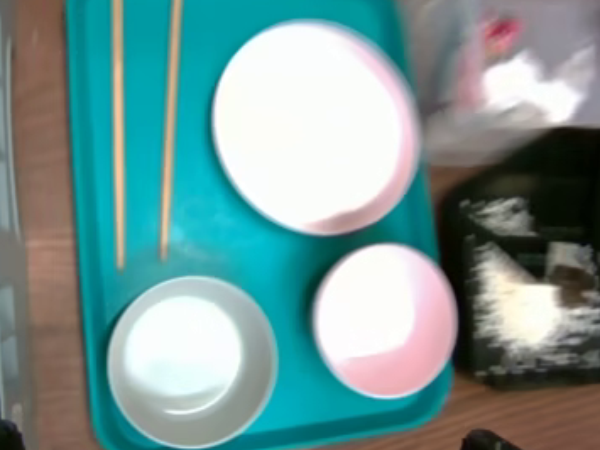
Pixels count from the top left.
Q: Judging by the image, how wide do you think the white plate at <315, 120> is?
A: I'd put it at 18.7 cm.
Q: i need the depth for the white plate at <315, 120>
A: Estimated at 48.4 cm.
